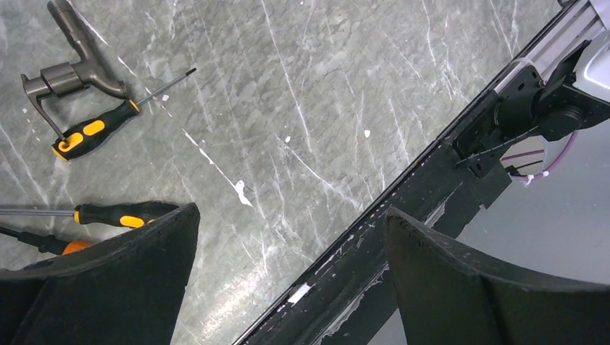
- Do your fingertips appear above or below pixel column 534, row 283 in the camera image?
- Above.
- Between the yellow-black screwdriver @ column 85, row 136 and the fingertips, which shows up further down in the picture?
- The fingertips.
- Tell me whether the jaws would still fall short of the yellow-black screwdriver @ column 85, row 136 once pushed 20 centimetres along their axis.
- No.
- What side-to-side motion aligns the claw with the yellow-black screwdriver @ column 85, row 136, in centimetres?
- Left by 20.2 centimetres.
